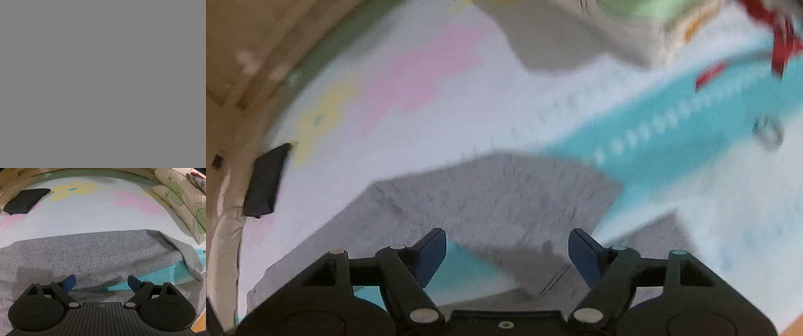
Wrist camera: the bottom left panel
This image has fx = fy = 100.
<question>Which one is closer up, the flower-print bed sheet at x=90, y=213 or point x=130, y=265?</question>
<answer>Point x=130, y=265, I think.</answer>
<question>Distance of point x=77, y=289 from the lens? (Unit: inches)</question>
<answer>Maybe 5.6 in.</answer>
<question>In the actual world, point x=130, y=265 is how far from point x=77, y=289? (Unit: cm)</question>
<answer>It comes to 10.5 cm.</answer>
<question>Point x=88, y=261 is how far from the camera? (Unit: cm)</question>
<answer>I'd say 18.7 cm.</answer>
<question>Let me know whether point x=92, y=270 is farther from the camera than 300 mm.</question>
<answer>No</answer>
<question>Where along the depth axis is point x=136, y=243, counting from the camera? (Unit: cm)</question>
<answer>22.2 cm, roughly.</answer>
